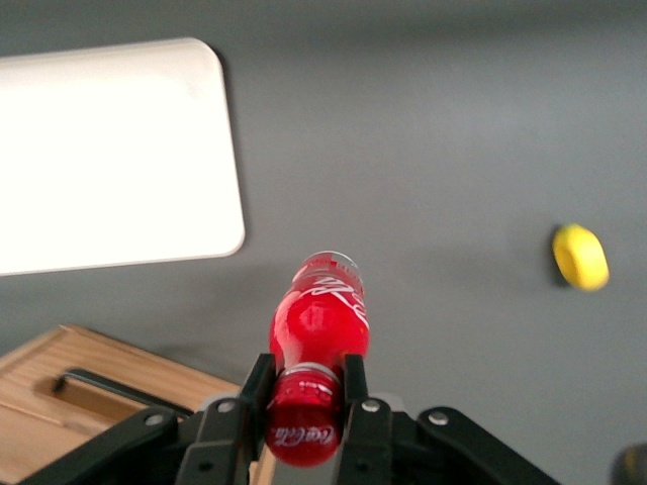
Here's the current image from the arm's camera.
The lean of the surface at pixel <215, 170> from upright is 89°.
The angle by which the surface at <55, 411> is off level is 81°.
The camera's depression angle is 79°.
